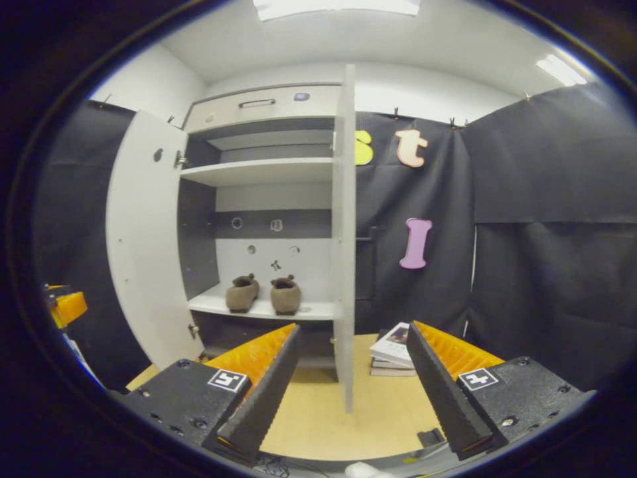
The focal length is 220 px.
[request] Need the farther of the point at (255,151) and the point at (407,169) from the camera.
[reply] That would be the point at (407,169).
[request] What's the distance to the point at (469,120) from the camera position?
[reply] Roughly 43.4 inches.
[request] Tell me the distance from the camera to the point at (472,367).
[reply] 2.5 inches.
[request] So how far away from us is the point at (364,346) in this picture?
[reply] Close to 31.7 inches.
[request] how far away is the point at (392,307) from the camera in this shot
[reply] 41.7 inches, roughly.
[request] Distance from the point at (472,367) to the point at (255,151)?
[reply] 38.8 inches
[request] How far into the scene is the point at (473,309), counting from the camera?
[reply] It's roughly 37.5 inches from the lens.
